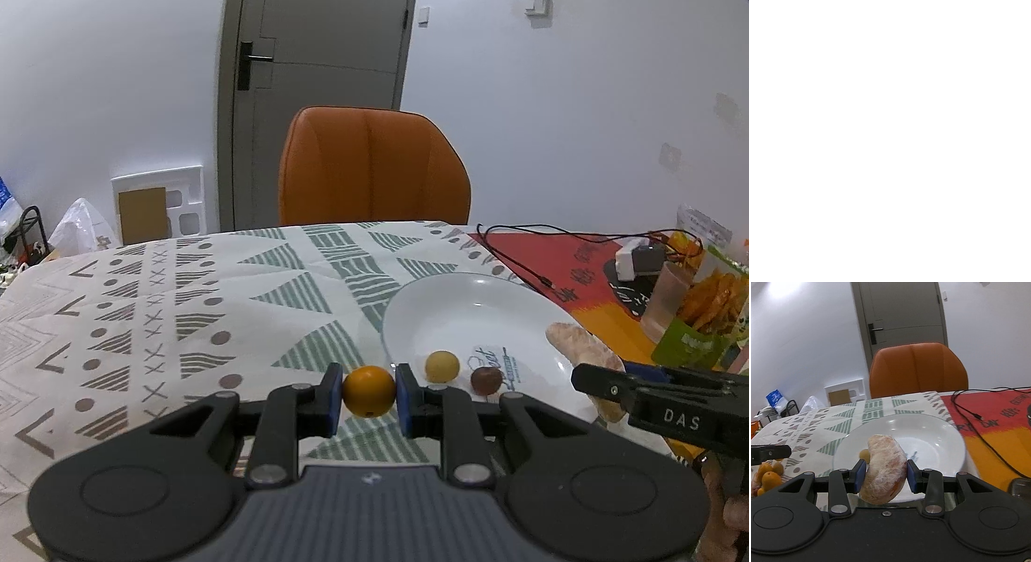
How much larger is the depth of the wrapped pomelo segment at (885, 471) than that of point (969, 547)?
3.4 in
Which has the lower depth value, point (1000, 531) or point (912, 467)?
point (1000, 531)
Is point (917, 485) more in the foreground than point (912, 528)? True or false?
false
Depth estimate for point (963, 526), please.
1.7 in
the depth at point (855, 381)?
66.3 in
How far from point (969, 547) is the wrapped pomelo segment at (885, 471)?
3.6 in
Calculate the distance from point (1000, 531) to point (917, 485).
2.4 in
